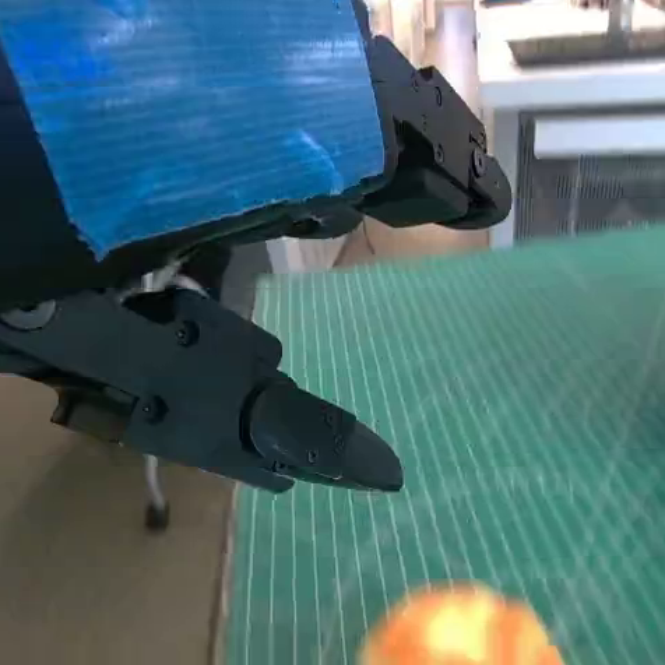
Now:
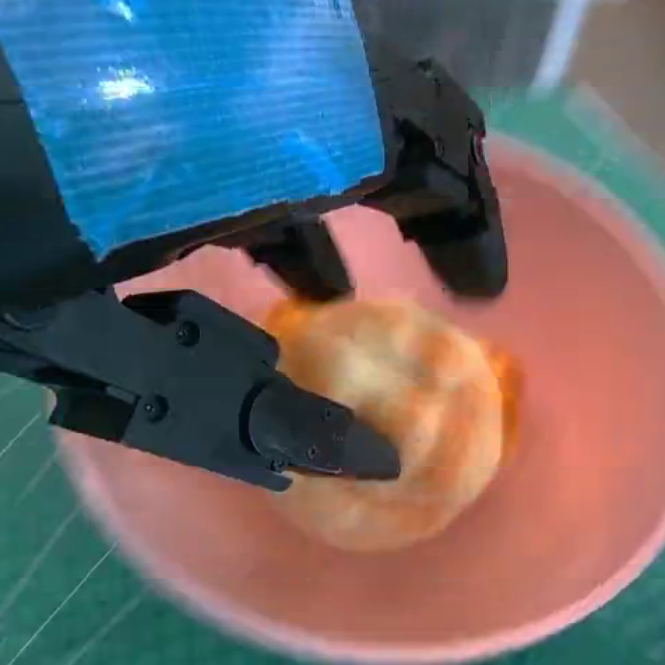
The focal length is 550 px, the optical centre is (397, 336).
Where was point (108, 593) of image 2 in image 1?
[642, 478]
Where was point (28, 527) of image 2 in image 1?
[562, 440]
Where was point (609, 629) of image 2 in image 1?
out of view
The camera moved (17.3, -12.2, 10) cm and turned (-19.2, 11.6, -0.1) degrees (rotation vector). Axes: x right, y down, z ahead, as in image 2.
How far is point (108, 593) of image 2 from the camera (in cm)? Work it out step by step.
In image 1: (642, 478)
Lens distortion: small
With the camera's turn undone = (642, 478) rotated by (19.2, -11.6, 0.1) degrees = (513, 287)
Parallax in x = 513 − 108 = 405 px
Pixels from centre = 513 − 397 = 116 px
Depth = (focal length × move right − pixels from centre × move ahead) / parallax = (550 × 17.3 − 116 × 10) / 405 = (9515 − 1160) / 405 = 8355 / 405 = 20.6 cm
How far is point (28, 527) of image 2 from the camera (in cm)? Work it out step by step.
In image 1: (562, 440)
Lens distortion: small
With the camera's turn undone = (562, 440) rotated by (19.2, -11.6, 0.1) degrees = (444, 253)
Parallax in x = 444 − 28 = 416 px
Pixels from centre = 444 − 397 = 47 px
Depth = (focal length × move right − pixels from centre × move ahead) / parallax = (550 × 17.3 − 47 × 10) / 416 = (9515 − 470) / 416 = 9045 / 416 = 21.7 cm
